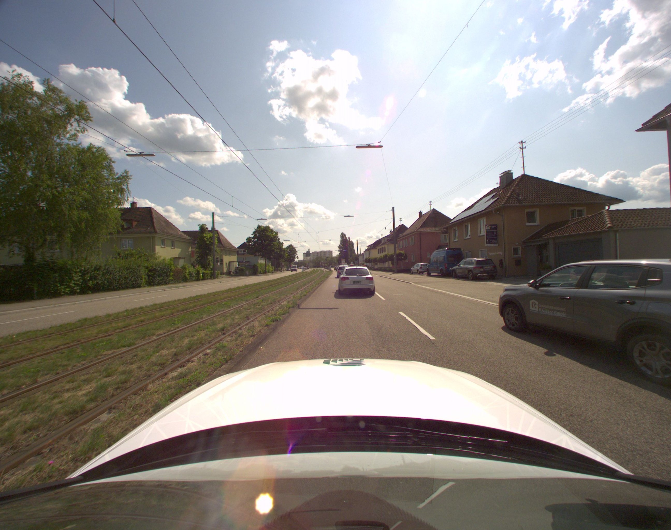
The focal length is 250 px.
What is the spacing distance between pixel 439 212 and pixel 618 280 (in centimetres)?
4275

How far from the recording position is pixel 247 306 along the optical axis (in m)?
9.59

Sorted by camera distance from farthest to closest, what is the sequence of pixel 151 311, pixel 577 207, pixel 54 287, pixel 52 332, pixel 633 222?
1. pixel 577 207
2. pixel 54 287
3. pixel 633 222
4. pixel 151 311
5. pixel 52 332

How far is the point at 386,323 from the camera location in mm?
6594

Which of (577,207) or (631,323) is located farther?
(577,207)

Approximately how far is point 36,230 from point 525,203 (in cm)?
3459

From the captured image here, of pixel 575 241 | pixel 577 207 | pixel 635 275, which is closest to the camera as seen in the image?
pixel 635 275

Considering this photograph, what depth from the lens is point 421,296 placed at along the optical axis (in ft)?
38.9

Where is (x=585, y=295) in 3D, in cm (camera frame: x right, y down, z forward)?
(395, 50, 404)

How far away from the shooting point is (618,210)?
14.8 meters

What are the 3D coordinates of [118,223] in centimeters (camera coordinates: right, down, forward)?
(-1907, -339, 2156)

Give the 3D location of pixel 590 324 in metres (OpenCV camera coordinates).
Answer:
(3.99, 0.97, 4.00)

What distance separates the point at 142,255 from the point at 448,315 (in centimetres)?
3168

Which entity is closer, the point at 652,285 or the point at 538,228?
the point at 652,285

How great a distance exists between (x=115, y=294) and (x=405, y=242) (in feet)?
139

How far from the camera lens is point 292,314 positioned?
7835 millimetres

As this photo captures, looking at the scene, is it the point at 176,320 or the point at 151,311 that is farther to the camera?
the point at 151,311

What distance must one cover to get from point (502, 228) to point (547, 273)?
59.0 ft

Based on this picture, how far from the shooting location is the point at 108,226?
19874 millimetres

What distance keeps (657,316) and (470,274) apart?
17.7 metres

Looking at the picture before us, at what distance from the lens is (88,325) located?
7.30 meters

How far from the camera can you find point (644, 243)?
13.0 meters

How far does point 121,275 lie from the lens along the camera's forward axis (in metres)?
22.7
